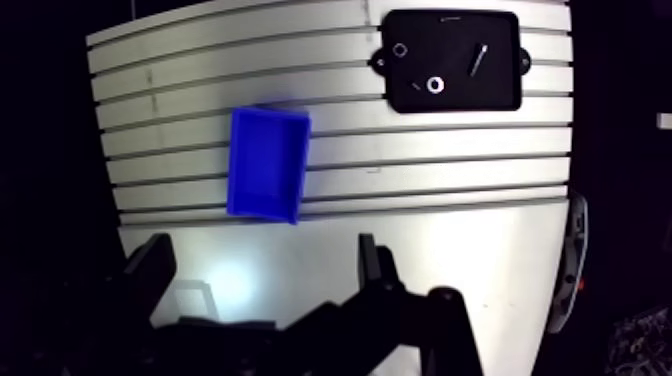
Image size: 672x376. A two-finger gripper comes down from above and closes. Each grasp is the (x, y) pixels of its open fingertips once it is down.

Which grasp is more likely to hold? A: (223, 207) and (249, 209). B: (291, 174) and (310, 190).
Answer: B

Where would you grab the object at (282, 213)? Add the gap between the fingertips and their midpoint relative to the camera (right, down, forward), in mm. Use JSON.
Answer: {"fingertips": [[288, 148], [319, 177]], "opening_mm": 60, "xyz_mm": [-39, -50, 534]}

